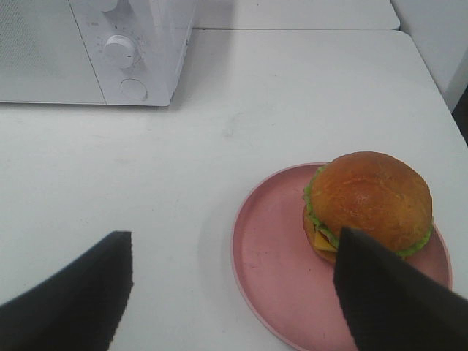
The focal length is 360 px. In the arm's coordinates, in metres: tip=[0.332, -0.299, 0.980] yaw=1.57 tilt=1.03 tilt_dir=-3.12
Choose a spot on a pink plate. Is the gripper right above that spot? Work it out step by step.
Pink plate: pixel (277, 264)
Where the gripper would land: below the image
Gap right in the image ≈ 0.043 m
Gap up in the image ≈ 0.101 m
Image right, in the arm's axes = (cos(yaw), sin(yaw)) = (cos(1.57), sin(1.57)) = (0.001, 1.000)
Image up, in the arm's axes = (-sin(yaw), cos(yaw)) = (-1.000, 0.001)
Move = gap right × image right + gap up × image up = 0.043 × (0.001, 1.000) + 0.101 × (-1.000, 0.001) = (-0.101, 0.043) m
New position = tip + move = (0.332, -0.299) + (-0.101, 0.043) = (0.231, -0.256) m
Length of the move = √((-0.101)² + 0.043²) = 0.110 m
Lined up (within 0.02 m)? 0.110 ≥ 0.02, so no
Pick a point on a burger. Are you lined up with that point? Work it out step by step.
Burger: pixel (370, 199)
Where the gripper would land: below the image
Gap right in the image ≈ 0.112 m
Gap up in the image ≈ 0.112 m
Image right, in the arm's axes = (cos(yaw), sin(yaw)) = (cos(1.57), sin(1.57)) = (0.001, 1.000)
Image up, in the arm's axes = (-sin(yaw), cos(yaw)) = (-1.000, 0.001)
Move = gap right × image right + gap up × image up = 0.112 × (0.001, 1.000) + 0.112 × (-1.000, 0.001) = (-0.112, 0.112) m
New position = tip + move = (0.332, -0.299) + (-0.112, 0.112) = (0.220, -0.187) m
Length of the move = √((-0.112)² + 0.112²) = 0.158 m
Lined up (within 0.02 m)? 0.158 ≥ 0.02, so no
